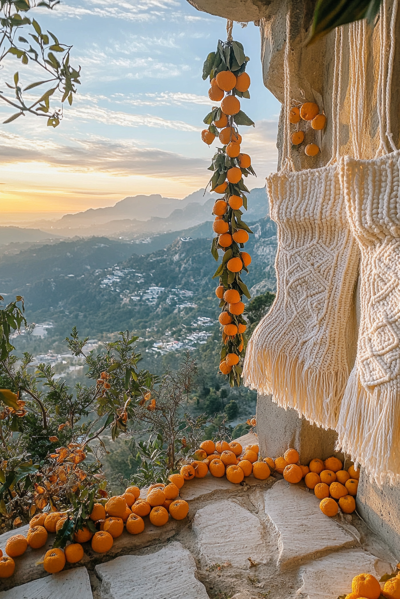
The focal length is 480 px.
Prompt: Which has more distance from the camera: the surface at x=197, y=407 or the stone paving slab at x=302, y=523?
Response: the surface at x=197, y=407

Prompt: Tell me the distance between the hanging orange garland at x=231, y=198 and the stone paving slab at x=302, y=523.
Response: 3.5 feet

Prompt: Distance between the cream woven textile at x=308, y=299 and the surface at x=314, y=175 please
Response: 1.0 feet

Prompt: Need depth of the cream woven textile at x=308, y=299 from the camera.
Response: 4.2 feet

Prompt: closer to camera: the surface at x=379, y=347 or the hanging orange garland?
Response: the surface at x=379, y=347

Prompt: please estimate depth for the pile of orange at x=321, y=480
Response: 5.1 feet

